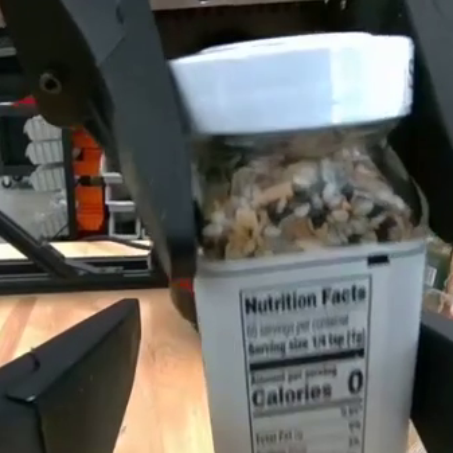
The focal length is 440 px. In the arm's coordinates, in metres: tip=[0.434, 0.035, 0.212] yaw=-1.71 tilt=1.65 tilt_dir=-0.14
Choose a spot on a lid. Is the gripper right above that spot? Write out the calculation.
Lid: pixel (300, 88)
Going straight down, the gripper lands: below the image
Offset right in the image ≈ 0.003 m
Offset up in the image ≈ -0.033 m (measured parallel to the ground, though from here the point appears above the landing spot)
Image right, in the arm's axes = (cos(yaw), sin(yaw)) = (cos(-1.71), sin(-1.71)) = (-0.139, -0.990)
Image up, in the arm's axes = (-sin(yaw), cos(yaw)) = (0.990, -0.139)
Move = offset right × image right + offset up × image up = 0.003 × (-0.139, -0.990) + (-0.033) × (0.990, -0.139) = (-0.033, 0.002) m
New position = tip + move = (0.434, 0.035) + (-0.033, 0.002) = (0.401, 0.037) m
Distance to move = √((-0.033)² + 0.002²) = 0.033 m
Lined up (within 0.02 m)? 0.033 ≥ 0.02, so no
